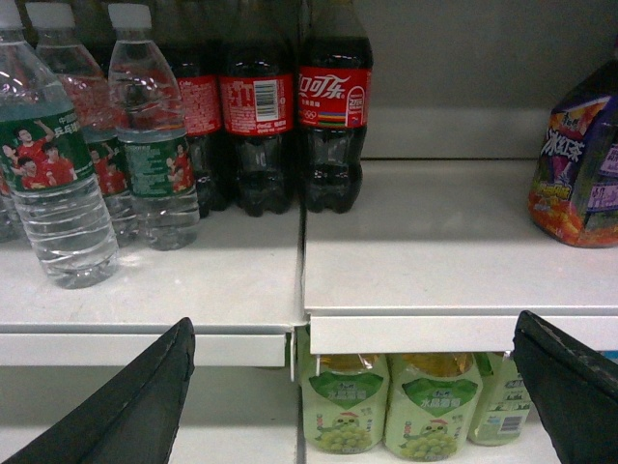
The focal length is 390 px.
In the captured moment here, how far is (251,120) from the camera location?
0.399 metres

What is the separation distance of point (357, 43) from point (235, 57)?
0.123 m

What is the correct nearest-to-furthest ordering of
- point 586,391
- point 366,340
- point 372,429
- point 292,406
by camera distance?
point 586,391
point 366,340
point 372,429
point 292,406

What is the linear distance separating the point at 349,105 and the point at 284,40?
95mm

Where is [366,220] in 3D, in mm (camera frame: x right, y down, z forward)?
(58, -23, 444)

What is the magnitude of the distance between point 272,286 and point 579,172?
0.312 meters

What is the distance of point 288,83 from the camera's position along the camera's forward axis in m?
0.401

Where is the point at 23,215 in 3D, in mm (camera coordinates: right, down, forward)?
(-232, -21, 305)

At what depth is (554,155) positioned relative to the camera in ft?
1.283

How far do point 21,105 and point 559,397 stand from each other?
1.127 feet

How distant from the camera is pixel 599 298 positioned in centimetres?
32.4

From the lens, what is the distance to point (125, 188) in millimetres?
382

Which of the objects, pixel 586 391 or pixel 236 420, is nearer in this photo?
pixel 586 391

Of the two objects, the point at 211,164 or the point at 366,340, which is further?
the point at 211,164

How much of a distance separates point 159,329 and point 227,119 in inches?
8.98

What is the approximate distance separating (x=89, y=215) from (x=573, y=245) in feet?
1.509

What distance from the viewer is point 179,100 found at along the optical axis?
1.162 ft

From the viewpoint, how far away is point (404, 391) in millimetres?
407

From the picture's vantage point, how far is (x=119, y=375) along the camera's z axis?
0.076 meters

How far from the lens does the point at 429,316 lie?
0.307 metres

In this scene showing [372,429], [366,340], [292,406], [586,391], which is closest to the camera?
[586,391]

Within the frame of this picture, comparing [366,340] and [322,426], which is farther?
[322,426]

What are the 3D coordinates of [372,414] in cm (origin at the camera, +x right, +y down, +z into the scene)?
(6.3, 19.2, 42.8)
